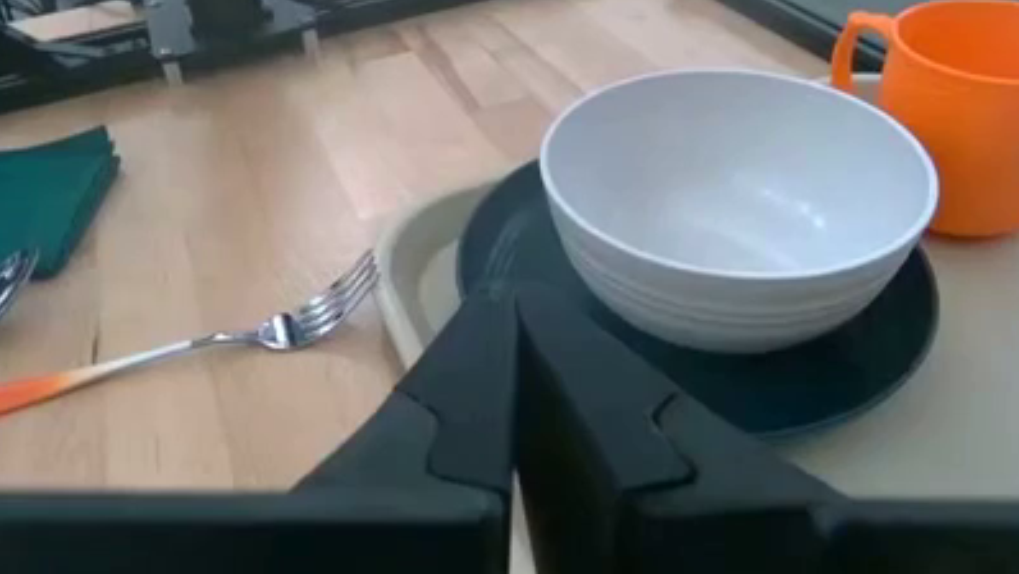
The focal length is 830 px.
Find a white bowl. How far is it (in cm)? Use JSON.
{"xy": [741, 188], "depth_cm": 38.8}
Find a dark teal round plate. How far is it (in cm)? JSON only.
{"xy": [787, 390], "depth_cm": 31.1}
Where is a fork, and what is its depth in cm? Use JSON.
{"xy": [293, 329], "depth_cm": 39.2}
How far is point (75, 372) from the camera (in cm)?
38.2
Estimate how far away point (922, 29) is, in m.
0.402
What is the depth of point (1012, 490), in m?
0.293
